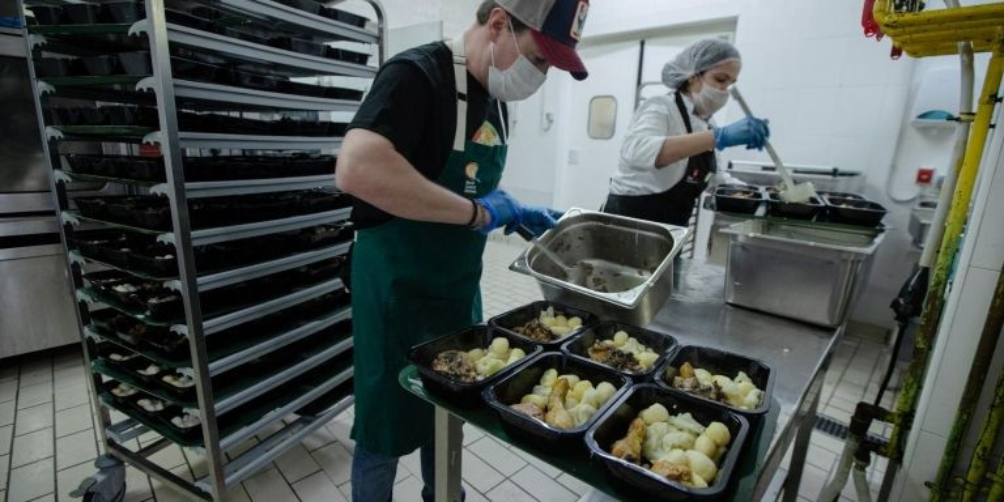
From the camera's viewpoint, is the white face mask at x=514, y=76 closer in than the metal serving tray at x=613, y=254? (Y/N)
Y
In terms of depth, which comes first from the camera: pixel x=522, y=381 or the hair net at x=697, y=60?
pixel x=522, y=381
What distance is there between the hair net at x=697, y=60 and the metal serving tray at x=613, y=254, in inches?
approx. 26.7 in
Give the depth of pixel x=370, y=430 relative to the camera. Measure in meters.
approx. 1.101 m
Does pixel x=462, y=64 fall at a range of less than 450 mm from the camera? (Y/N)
N
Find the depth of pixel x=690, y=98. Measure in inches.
approx. 65.5 in
